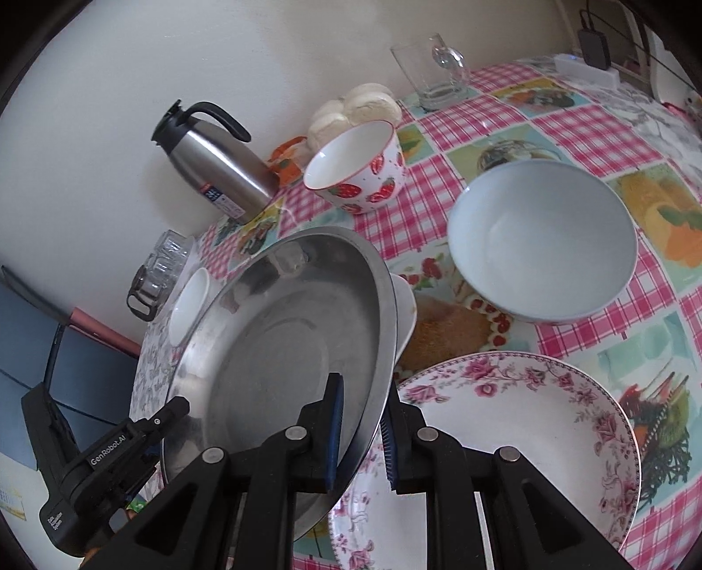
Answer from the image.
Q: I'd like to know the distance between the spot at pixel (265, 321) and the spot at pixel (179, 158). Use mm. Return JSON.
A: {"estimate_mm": 385}
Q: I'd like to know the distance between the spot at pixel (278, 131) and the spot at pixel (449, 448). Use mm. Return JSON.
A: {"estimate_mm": 617}
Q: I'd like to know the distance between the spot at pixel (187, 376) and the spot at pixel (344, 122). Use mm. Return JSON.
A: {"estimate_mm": 379}
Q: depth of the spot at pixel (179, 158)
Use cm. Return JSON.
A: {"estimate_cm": 37.6}
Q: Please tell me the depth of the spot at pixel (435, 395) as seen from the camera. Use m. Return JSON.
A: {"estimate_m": 0.145}
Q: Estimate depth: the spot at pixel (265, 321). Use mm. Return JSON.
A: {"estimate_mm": 218}
